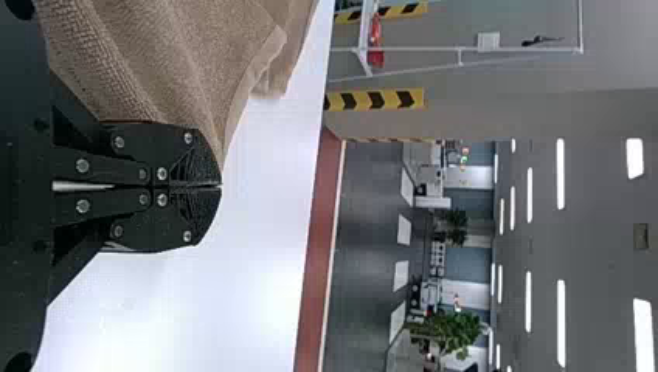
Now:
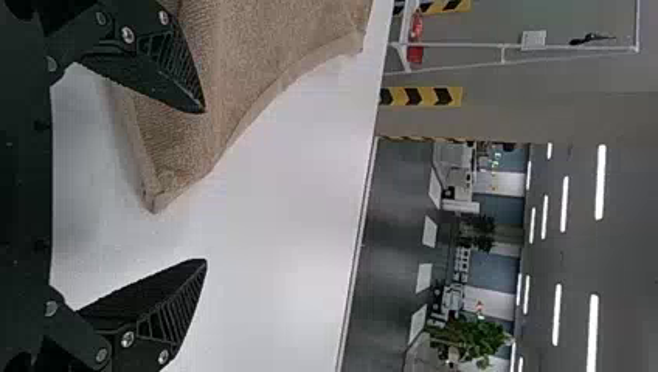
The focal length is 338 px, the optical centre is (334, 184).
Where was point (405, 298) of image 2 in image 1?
[383, 297]
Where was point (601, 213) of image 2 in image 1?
[562, 203]
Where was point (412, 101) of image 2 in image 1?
[375, 105]
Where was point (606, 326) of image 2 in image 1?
[572, 309]
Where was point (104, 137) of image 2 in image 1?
out of view
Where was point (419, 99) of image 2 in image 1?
[382, 103]
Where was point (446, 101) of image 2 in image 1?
[408, 104]
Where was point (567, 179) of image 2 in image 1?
[530, 171]
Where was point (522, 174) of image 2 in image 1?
[489, 167]
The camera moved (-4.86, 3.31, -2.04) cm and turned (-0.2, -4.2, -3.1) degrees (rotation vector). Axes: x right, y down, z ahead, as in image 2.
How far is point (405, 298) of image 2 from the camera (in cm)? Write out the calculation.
In image 1: (383, 297)
Lens distortion: small
With the camera's turn undone = (383, 297) rotated by (0.2, 4.2, 3.1) degrees = (402, 300)
Shift in x = 402 - 405 = -3 px, too small to triangulate
Depth by eye ≈ 545.5 cm
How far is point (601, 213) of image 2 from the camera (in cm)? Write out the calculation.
In image 1: (562, 203)
Lens distortion: small
With the camera's turn undone = (562, 203) rotated by (0.2, 4.2, 3.1) degrees = (598, 216)
Shift in x = 598 - 601 = -3 px, too small to triangulate
Depth by eye ≈ 518.8 cm
